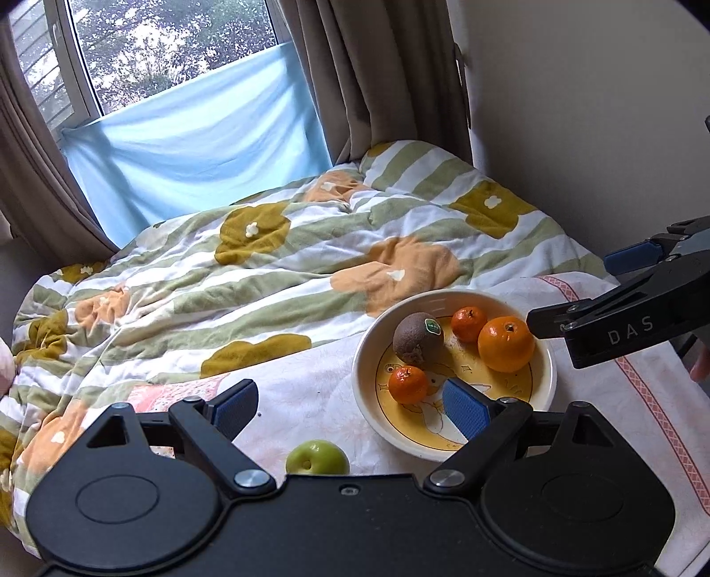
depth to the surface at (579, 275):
37.9cm
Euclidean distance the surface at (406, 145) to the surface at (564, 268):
69.1cm
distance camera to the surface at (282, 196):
113.5cm
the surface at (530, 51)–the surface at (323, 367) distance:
106.4cm
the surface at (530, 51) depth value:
65.7cm
